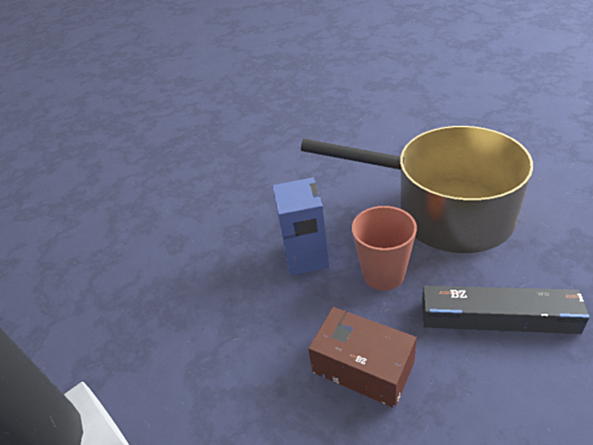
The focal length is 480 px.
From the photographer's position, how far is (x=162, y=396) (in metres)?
0.65

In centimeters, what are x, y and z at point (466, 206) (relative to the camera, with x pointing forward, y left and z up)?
(70.5, -25.0, 2.4)

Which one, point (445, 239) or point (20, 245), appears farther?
point (20, 245)

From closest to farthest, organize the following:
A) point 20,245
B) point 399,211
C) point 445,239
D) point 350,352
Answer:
point 350,352 < point 399,211 < point 445,239 < point 20,245

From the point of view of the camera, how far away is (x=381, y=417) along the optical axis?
594 millimetres

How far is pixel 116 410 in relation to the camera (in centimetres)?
64.4

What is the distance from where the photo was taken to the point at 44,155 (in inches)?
45.75

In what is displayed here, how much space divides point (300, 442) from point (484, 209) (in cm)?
41.4

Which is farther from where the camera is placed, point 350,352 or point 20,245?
point 20,245

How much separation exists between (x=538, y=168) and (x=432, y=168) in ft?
0.68

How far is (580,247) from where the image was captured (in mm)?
755

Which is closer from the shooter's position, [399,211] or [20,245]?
[399,211]

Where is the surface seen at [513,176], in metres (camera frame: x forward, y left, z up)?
(0.813, -0.368, 0.078)

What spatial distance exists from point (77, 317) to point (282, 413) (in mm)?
380

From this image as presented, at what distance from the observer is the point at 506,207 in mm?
717

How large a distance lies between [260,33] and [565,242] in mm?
1171

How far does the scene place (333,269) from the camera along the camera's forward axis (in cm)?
78.2

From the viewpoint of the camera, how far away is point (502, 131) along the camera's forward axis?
1.01m

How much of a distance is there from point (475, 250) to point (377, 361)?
29.1 cm

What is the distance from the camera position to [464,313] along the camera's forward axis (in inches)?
25.49

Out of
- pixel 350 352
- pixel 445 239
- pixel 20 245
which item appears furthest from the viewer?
pixel 20 245

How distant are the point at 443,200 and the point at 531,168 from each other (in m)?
0.15

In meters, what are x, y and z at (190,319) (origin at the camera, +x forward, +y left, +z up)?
(0.742, 0.164, -0.149)
